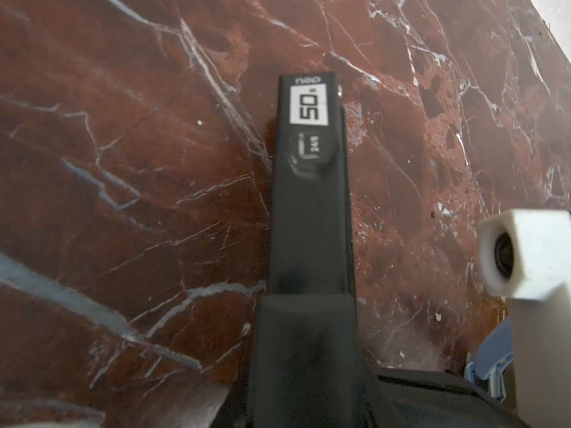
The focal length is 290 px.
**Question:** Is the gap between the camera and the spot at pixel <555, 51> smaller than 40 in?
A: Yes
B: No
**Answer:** A: Yes

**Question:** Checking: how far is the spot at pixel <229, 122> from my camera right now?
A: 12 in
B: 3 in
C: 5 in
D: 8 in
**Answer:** C: 5 in

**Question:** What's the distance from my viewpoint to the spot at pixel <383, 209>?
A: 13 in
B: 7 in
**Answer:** B: 7 in

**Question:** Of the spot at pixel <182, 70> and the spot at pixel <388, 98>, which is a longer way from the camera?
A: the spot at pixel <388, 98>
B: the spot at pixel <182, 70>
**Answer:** A: the spot at pixel <388, 98>

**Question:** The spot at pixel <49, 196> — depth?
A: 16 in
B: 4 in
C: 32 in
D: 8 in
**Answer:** B: 4 in

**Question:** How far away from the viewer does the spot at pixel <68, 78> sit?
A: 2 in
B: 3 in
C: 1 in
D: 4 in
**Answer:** D: 4 in

